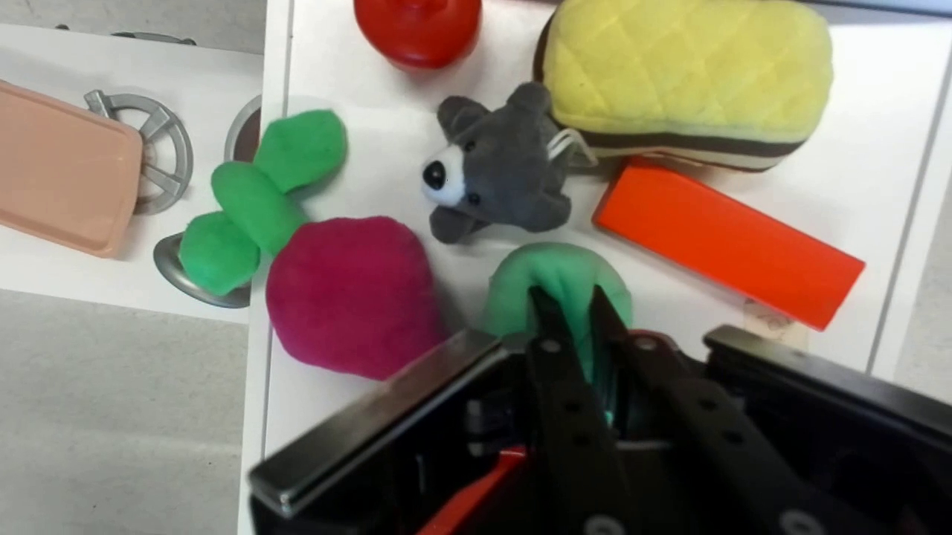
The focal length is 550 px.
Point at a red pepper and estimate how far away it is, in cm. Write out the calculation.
Pixel: (420, 27)
Opposite edges: (364, 36), (478, 36)
Size in the image = 478 - 364 = 114 px
Physical size: about 3.5 cm
Distance from the camera = focal length * physical size / size in the image = 550 * 3.5 / 114 = 16.9 cm
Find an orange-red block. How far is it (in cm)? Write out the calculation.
Pixel: (729, 241)
Opposite edges: (610, 186), (845, 297)
Size in the image = sqrt((845 - 610)^2 + (297 - 186)^2) = 260 px
Physical size: about 9.2 cm
Distance from the camera = focal length * physical size / size in the image = 550 * 9.2 / 260 = 19.5 cm
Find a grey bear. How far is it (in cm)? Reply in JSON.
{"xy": [506, 166], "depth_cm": 16.0}
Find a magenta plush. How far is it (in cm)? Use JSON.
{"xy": [358, 298], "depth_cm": 18.3}
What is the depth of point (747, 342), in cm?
12.7
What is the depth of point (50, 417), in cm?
119.2
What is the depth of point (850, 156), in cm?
20.2
